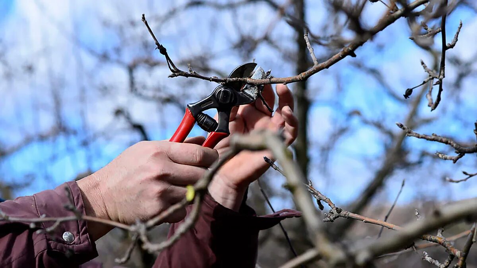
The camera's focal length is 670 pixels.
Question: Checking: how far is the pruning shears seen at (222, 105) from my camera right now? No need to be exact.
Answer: 27in.

